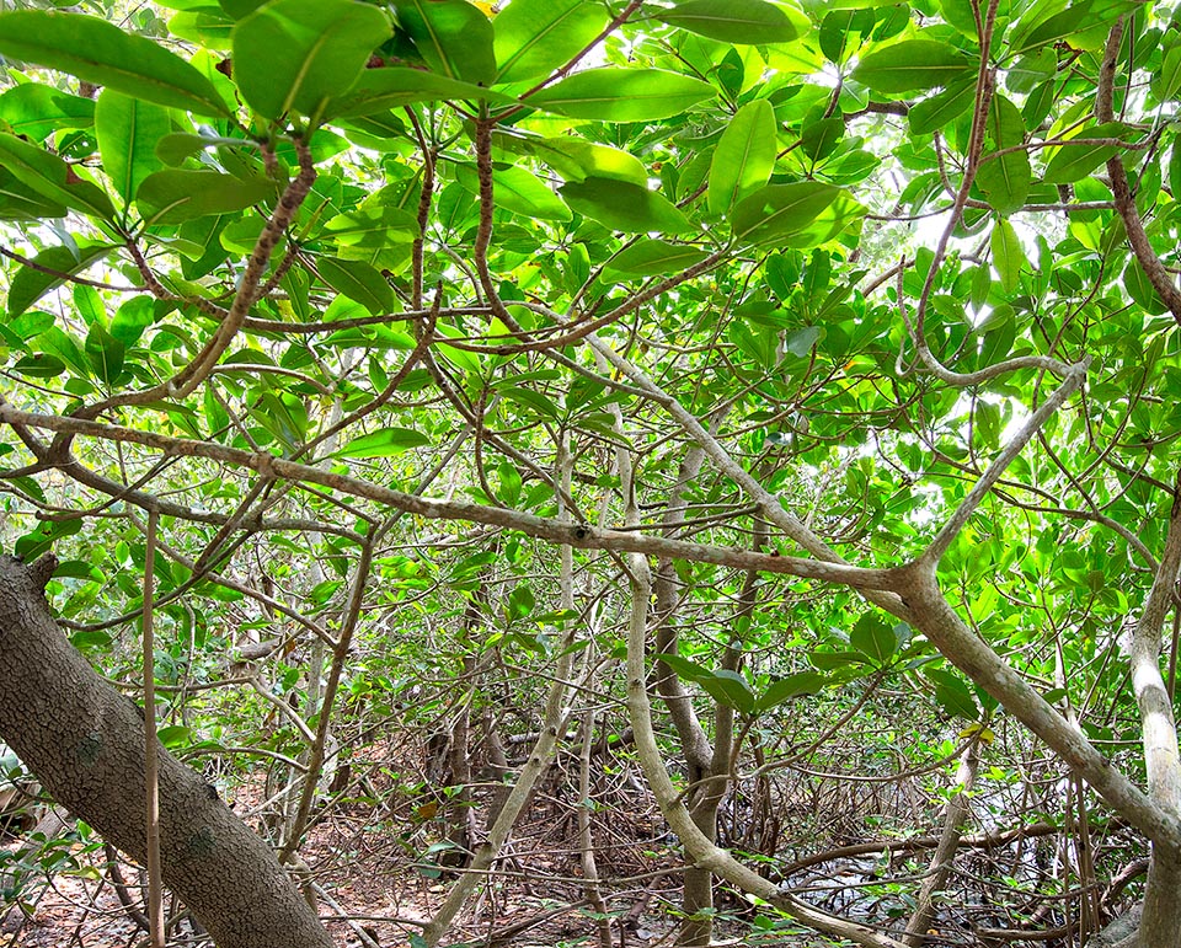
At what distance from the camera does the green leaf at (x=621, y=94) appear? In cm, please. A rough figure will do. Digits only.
71
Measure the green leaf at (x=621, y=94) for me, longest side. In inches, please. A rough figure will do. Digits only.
5
